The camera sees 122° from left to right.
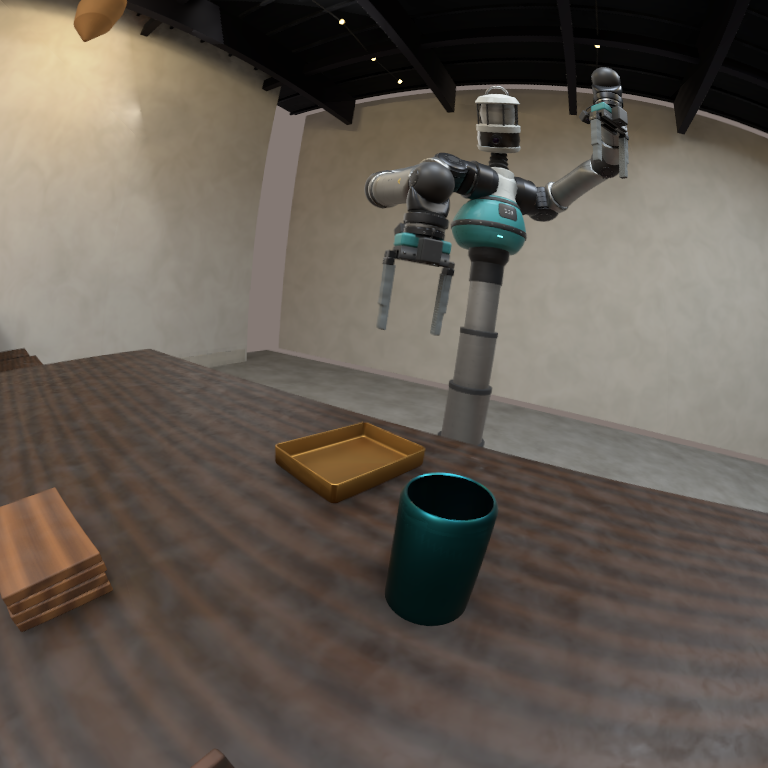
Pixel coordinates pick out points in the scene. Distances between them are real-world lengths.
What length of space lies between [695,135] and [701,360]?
9.628 ft

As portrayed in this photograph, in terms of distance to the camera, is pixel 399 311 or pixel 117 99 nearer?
pixel 117 99

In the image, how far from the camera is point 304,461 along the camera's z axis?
604 mm

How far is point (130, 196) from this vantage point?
2741 mm

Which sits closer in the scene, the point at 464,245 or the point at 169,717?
the point at 169,717

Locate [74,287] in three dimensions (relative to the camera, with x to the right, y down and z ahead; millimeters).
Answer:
(-2986, -931, 2495)

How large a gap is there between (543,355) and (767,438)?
349.5cm

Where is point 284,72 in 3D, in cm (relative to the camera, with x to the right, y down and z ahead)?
(-119.2, -373.0, 307.4)

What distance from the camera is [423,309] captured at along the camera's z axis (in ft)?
15.701

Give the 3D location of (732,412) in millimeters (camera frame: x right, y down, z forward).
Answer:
(4355, 356, 3007)

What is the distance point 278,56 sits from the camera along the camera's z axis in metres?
2.892

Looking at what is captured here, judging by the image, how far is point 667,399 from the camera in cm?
345.5

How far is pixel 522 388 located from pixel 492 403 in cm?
54.8

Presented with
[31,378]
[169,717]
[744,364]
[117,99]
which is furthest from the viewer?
[744,364]

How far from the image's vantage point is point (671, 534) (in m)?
0.429

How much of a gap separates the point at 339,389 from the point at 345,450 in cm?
336.0

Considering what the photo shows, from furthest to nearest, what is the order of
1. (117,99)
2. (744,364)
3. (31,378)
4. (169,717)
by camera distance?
(744,364) → (117,99) → (31,378) → (169,717)

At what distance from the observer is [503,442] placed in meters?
2.938

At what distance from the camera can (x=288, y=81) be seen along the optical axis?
3.191 m

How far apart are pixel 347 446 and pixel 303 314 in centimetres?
536.4

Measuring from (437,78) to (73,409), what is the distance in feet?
15.193

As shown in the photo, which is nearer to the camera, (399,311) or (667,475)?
(667,475)

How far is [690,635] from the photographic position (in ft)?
0.756
